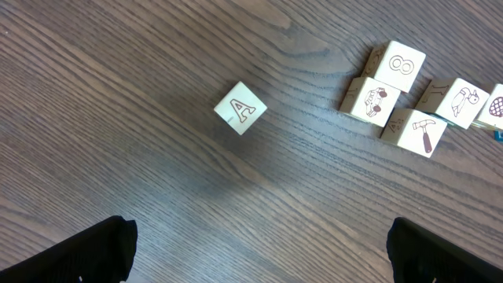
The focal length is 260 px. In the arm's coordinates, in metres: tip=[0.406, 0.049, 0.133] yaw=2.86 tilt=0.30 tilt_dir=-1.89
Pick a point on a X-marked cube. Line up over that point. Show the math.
X-marked cube: pixel (240, 108)
Where the gripper would land: (249, 156)
Gap right in the picture ≈ -0.008 m
Gap up in the picture ≈ 0.042 m
Picture right, in the arm's axes = (cos(yaw), sin(yaw)) = (cos(2.86), sin(2.86)) = (-0.961, 0.278)
Picture up, in the arm's axes = (-sin(yaw), cos(yaw)) = (-0.278, -0.961)
Move = gap right · picture right + gap up · picture up = -0.008 · (-0.961, 0.278) + 0.042 · (-0.278, -0.961) = (-0.004, -0.043) m
Goal = tip + move = (0.406, 0.049) + (-0.004, -0.043) = (0.402, 0.006) m
Length of the move = √((-0.004)² + (-0.043)²) = 0.043 m
Lined up before moving (within 0.02 m)? 0.043 ≥ 0.02, so no
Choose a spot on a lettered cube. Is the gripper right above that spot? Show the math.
Lettered cube: pixel (488, 121)
Where the gripper would land: (249, 156)
Gap right in the picture ≈ 0.184 m
Gap up in the picture ≈ 0.036 m
Picture right, in the arm's axes = (cos(yaw), sin(yaw)) = (cos(2.86), sin(2.86)) = (-0.961, 0.278)
Picture up, in the arm's axes = (-sin(yaw), cos(yaw)) = (-0.278, -0.961)
Move = gap right · picture right + gap up · picture up = 0.184 · (-0.961, 0.278) + 0.036 · (-0.278, -0.961) = (-0.187, 0.017) m
Goal = tip + move = (0.406, 0.049) + (-0.187, 0.017) = (0.219, 0.066) m
Length of the move = √((-0.187)² + 0.017²) = 0.188 m
Lined up (within 0.02 m)? 0.188 ≥ 0.02, so no
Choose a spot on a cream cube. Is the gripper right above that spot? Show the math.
Cream cube: pixel (453, 99)
Where the gripper would land: (249, 156)
Gap right in the picture ≈ 0.156 m
Gap up in the picture ≈ 0.052 m
Picture right, in the arm's axes = (cos(yaw), sin(yaw)) = (cos(2.86), sin(2.86)) = (-0.961, 0.278)
Picture up, in the arm's axes = (-sin(yaw), cos(yaw)) = (-0.278, -0.961)
Move = gap right · picture right + gap up · picture up = 0.156 · (-0.961, 0.278) + 0.052 · (-0.278, -0.961) = (-0.164, -0.007) m
Goal = tip + move = (0.406, 0.049) + (-0.164, -0.007) = (0.242, 0.042) m
Length of the move = √((-0.164)² + (-0.007)²) = 0.164 m
Lined up (within 0.02 m)? 0.164 ≥ 0.02, so no
